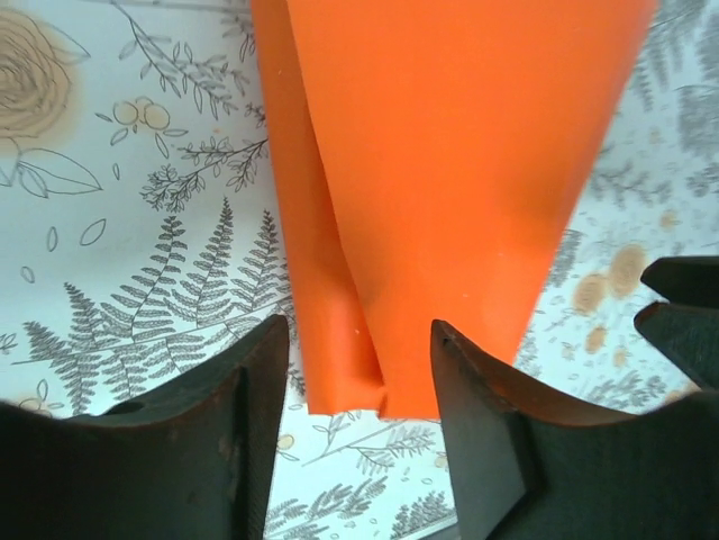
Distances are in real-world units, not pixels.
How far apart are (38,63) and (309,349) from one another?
143mm

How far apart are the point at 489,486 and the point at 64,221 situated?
0.541ft

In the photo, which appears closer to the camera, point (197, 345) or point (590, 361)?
point (197, 345)

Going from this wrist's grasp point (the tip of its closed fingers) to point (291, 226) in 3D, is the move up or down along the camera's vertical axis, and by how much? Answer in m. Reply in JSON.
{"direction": "up", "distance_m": 0.036}

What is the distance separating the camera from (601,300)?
31.1 cm

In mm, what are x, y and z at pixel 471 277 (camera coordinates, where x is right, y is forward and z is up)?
(52, 198, -3)

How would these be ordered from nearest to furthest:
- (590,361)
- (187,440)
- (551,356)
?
(187,440), (551,356), (590,361)

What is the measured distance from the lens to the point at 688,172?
0.327 metres

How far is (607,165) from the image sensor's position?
28.5 cm

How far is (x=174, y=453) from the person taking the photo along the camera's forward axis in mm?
61

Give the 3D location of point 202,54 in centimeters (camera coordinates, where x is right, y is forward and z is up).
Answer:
(-5.9, 16.9, 8.4)

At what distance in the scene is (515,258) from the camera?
20.8 centimetres

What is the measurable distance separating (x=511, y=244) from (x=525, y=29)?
0.296 ft

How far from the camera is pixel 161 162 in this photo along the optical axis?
0.171m

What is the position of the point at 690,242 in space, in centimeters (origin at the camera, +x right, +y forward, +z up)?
(26.7, 34.7, 2.3)

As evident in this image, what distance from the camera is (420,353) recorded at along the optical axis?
187 millimetres

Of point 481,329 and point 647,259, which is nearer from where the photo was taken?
point 481,329

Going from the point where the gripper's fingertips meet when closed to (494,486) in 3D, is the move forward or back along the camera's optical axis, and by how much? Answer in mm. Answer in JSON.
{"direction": "back", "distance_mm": 71}

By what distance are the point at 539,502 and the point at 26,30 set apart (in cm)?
19.5

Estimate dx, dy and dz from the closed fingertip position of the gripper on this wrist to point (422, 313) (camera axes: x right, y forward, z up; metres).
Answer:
(0.027, 0.037, 0.001)

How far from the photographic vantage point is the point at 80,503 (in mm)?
46

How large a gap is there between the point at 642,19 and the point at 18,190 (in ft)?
0.934

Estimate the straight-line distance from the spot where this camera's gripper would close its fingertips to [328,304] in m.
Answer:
0.032

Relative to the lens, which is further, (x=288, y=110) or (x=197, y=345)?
(x=197, y=345)

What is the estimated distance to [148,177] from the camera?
0.557 feet

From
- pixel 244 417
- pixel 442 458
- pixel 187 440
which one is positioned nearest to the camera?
pixel 187 440
